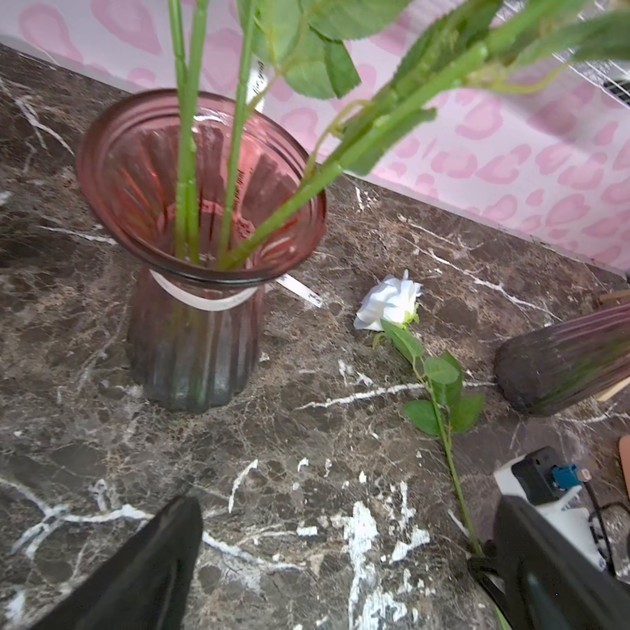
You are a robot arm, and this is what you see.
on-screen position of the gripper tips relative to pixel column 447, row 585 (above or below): above
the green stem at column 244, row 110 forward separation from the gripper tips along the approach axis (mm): 124
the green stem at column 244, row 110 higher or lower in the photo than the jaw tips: higher
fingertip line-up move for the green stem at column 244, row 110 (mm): 47 left, then 93 up
